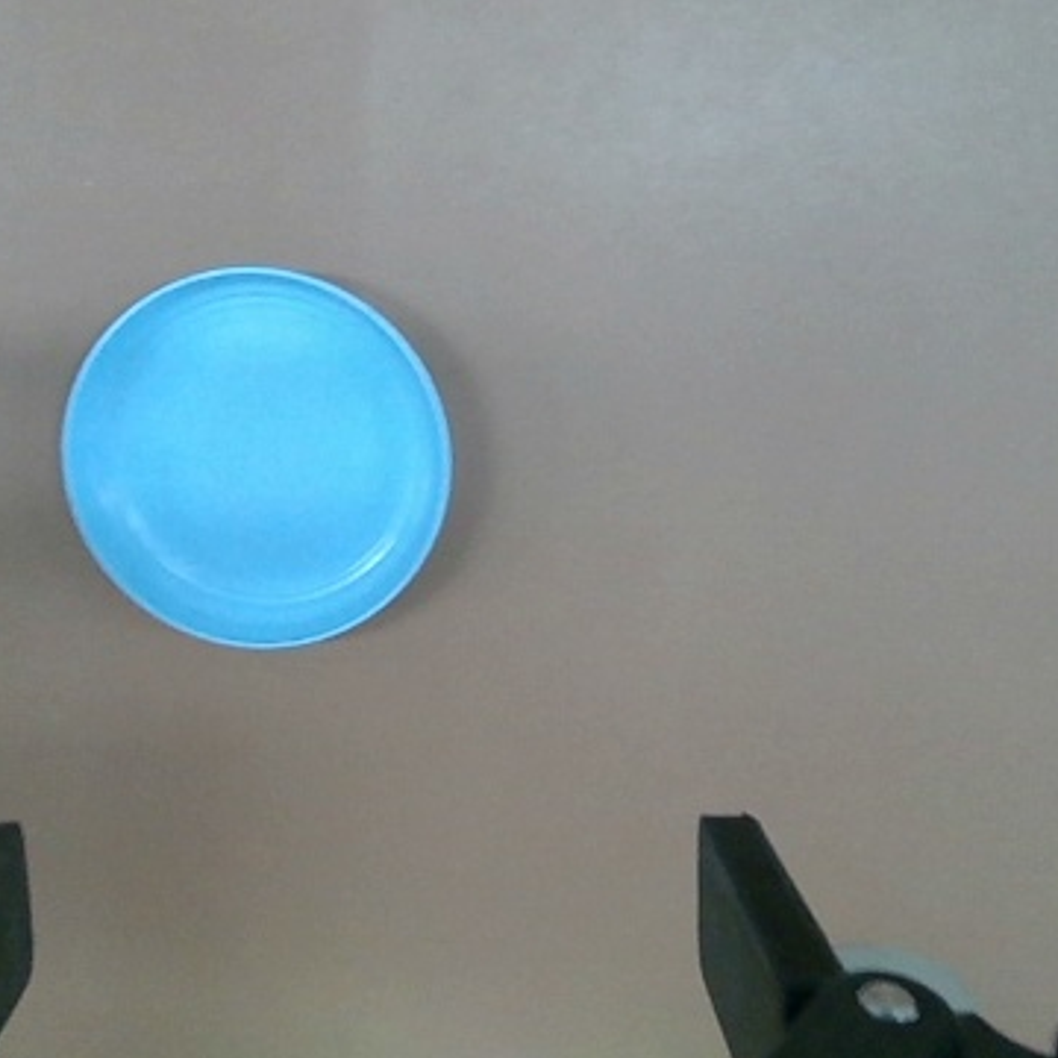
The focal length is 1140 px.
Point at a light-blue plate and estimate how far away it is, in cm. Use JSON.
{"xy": [251, 436], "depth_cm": 59.2}
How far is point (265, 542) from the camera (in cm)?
60.2
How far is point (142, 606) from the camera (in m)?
0.60
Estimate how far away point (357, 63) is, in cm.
56.0
